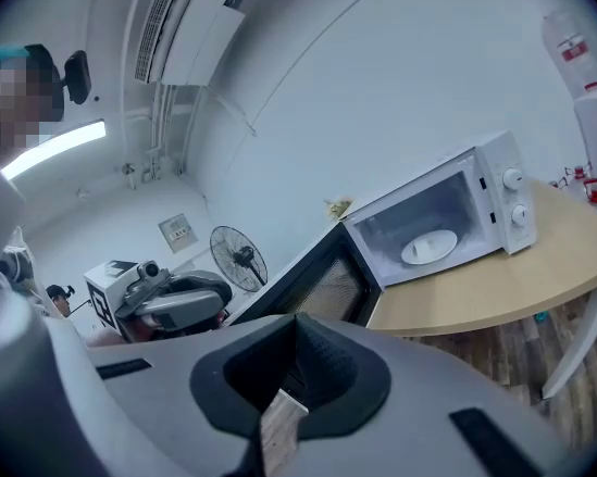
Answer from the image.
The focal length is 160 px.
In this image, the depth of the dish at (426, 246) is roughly 37.0 cm.
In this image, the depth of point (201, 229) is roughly 268.0 cm.
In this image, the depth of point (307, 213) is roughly 159.9 cm.
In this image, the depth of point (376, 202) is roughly 34.5 cm.
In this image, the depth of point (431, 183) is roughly 26.8 cm.
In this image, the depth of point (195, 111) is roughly 168.4 cm.
